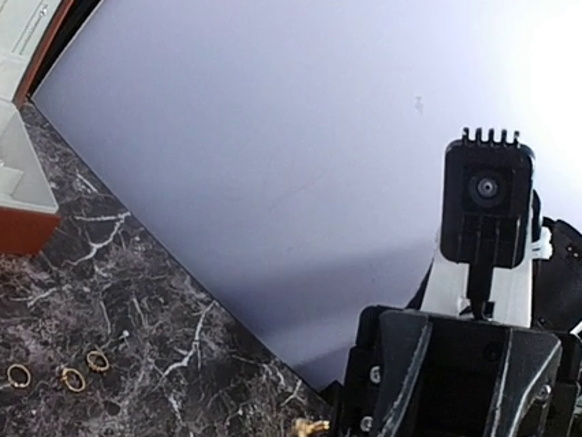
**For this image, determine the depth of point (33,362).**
338 mm

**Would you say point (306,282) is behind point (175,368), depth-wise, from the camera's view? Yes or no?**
Yes

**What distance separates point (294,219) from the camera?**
687 mm

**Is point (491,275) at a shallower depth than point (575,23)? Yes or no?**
Yes

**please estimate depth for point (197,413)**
447 mm

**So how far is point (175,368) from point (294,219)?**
295 mm

